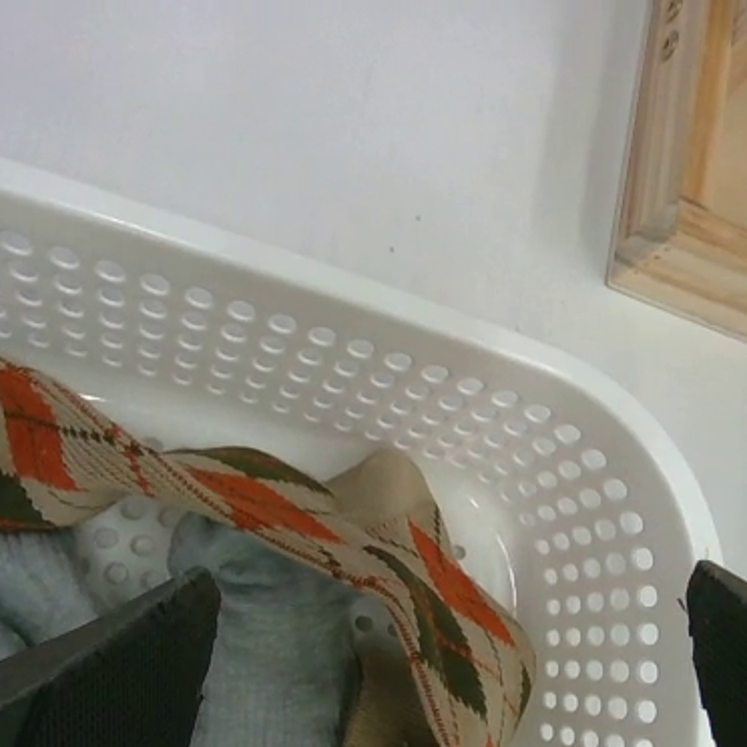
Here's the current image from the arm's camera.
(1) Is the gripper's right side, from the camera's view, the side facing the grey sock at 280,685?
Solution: no
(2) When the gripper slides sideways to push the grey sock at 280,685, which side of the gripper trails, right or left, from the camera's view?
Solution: right
